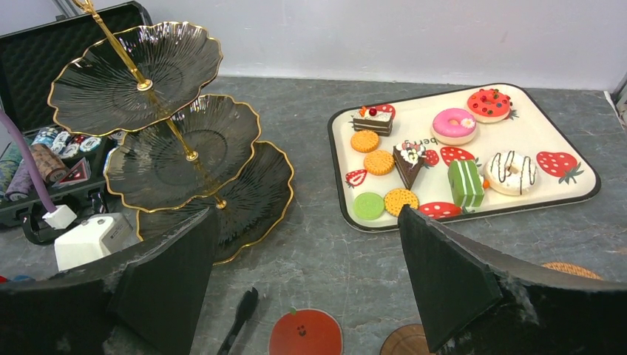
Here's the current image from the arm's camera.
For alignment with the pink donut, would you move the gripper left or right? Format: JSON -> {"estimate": "right"}
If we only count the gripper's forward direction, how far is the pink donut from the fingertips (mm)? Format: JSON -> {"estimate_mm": 300}
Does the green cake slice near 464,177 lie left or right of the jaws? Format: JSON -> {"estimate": "right"}
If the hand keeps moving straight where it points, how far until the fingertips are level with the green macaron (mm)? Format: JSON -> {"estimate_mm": 181}
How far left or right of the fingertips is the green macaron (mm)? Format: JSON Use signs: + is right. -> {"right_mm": 85}
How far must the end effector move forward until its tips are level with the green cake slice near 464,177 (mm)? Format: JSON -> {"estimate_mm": 199}
